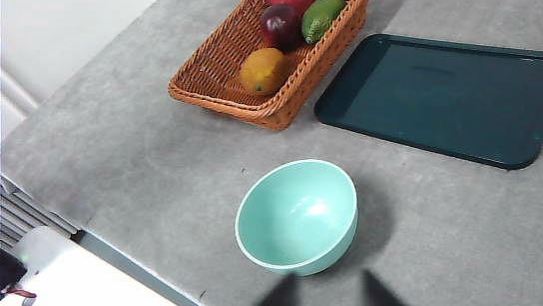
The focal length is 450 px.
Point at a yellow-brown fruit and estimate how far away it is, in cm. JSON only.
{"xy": [263, 71], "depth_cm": 56.0}
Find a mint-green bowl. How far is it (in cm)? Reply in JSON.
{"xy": [298, 215], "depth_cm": 46.5}
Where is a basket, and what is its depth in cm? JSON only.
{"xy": [215, 79], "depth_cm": 63.5}
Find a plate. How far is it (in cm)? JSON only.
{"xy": [444, 98], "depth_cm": 51.3}
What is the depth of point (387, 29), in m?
0.63
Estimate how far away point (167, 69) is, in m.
0.74
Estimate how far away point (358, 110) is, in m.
0.54
